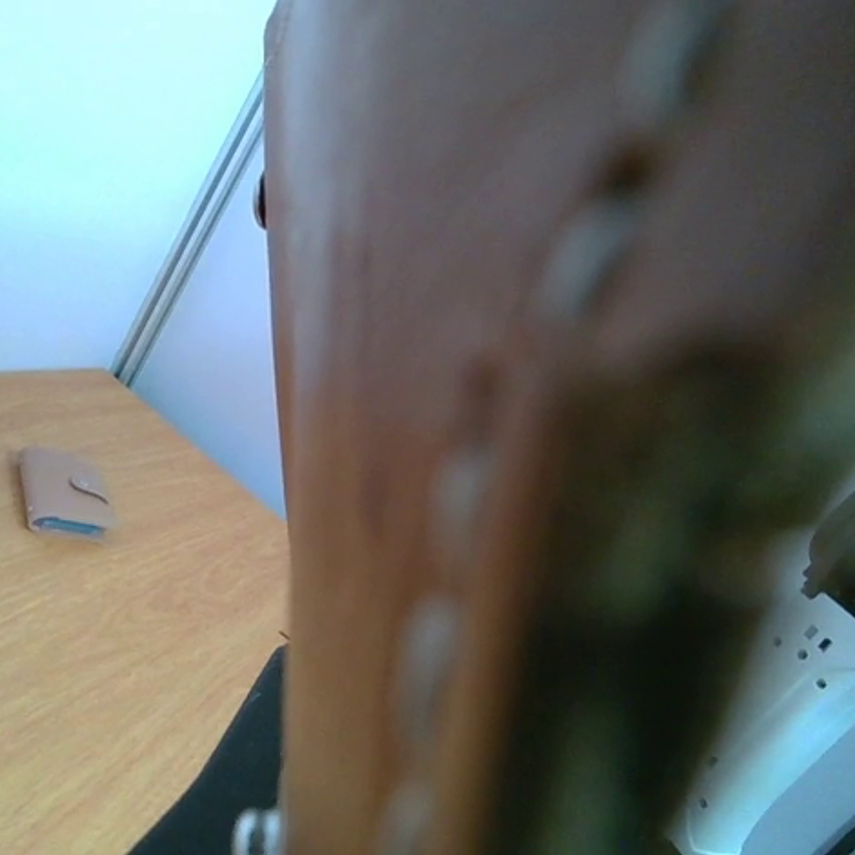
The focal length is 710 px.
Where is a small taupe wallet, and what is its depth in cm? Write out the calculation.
Location: (66, 495)
Edge pixels: (24, 492), (106, 492)
Apparent size = 106 - 24 = 82 px
Physical size ≈ 7.7 cm
Distance = focal length * physical size / apparent size = 710 * 7.7 / 82 = 66.7 cm
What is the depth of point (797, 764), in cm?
43.8
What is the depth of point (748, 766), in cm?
44.5
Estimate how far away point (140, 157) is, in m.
0.796
